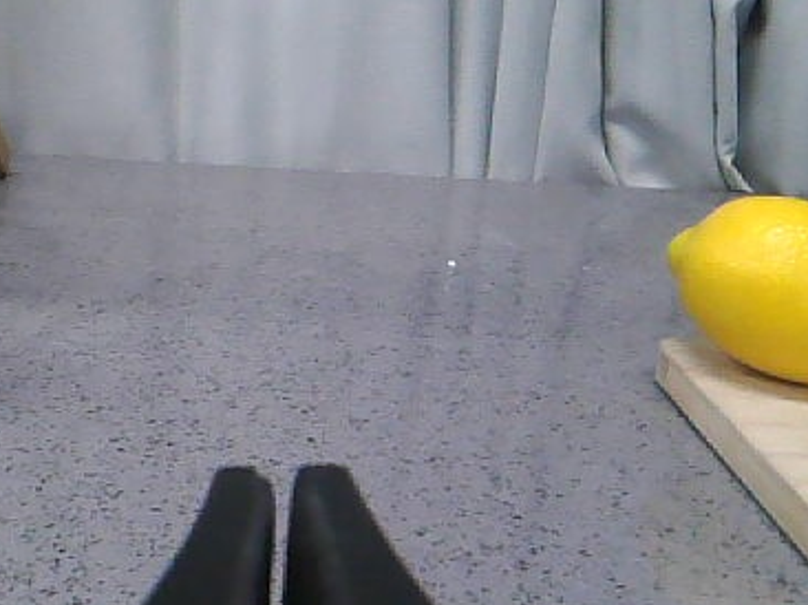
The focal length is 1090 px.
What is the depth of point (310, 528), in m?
0.10
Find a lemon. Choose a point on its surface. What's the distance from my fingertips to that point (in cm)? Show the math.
Where the fingertips would meet: at (280, 543), depth ~ 11.6 cm
Lemon: at (791, 283), depth ~ 37.3 cm
Ahead = object depth - fingertip depth = 37.3 - 11.6 = 25.7 cm
Right of the fingertips ~ 17.3 cm
Down from the fingertips ~ -1.6 cm
Total distance = sqrt(ahead**2 + right**2 + down**2) = sqrt(25.7**2 + 17.3**2 + (-1.6)**2) = 31.0 cm
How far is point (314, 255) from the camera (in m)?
0.59
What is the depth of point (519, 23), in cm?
73.8
